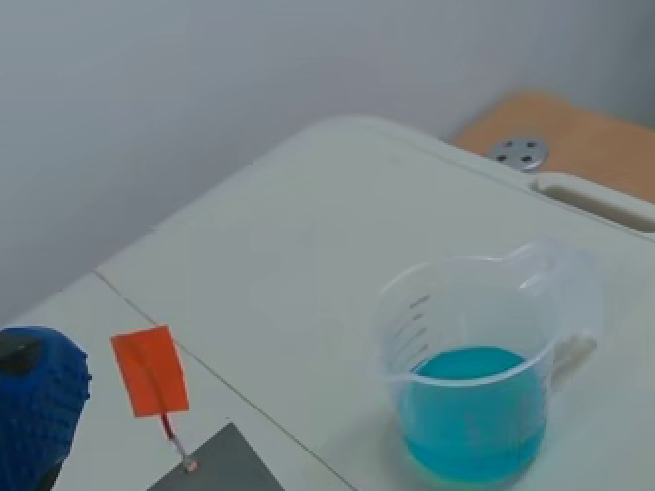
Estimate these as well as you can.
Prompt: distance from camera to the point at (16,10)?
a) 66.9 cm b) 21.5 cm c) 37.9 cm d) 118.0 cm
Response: a

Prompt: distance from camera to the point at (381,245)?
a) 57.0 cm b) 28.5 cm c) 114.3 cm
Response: a

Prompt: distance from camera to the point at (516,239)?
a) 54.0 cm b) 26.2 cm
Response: a

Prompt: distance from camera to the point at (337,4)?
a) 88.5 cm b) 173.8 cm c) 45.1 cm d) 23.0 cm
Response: a

